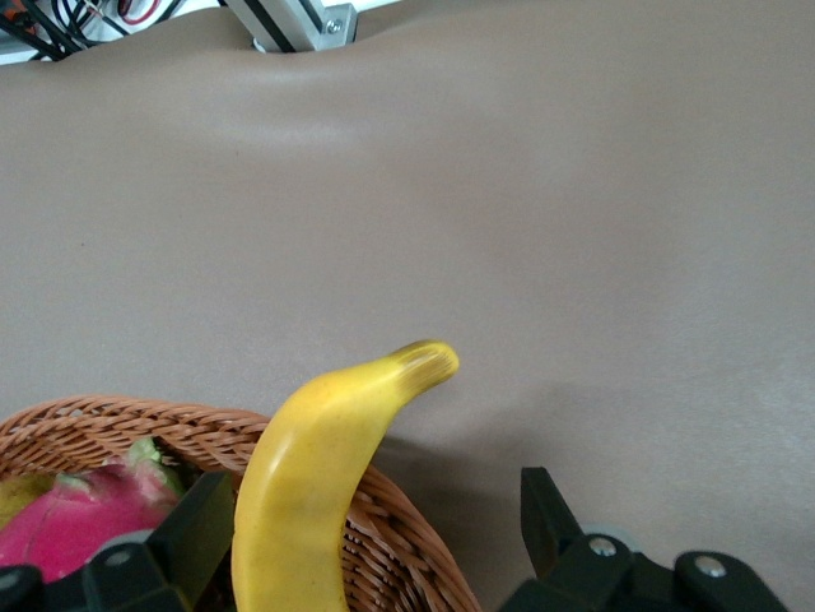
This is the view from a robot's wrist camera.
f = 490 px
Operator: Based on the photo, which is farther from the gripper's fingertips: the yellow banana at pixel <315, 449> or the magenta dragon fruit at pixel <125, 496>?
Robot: magenta dragon fruit
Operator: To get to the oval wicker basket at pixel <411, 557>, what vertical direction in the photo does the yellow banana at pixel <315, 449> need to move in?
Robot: down
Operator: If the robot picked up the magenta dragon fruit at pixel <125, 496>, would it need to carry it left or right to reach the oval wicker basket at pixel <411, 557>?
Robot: right
